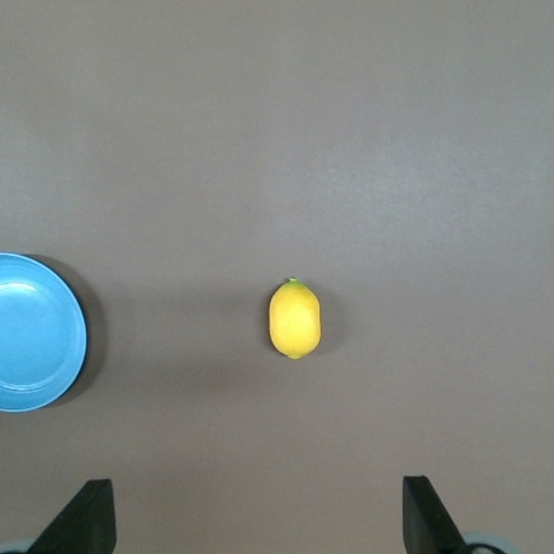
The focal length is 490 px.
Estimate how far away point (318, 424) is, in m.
0.625
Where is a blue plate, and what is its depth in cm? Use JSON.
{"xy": [5, 317], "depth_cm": 61.3}
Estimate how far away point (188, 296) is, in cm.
60.9
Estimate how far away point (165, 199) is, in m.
0.594
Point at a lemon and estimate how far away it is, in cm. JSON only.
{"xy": [293, 304], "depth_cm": 54.0}
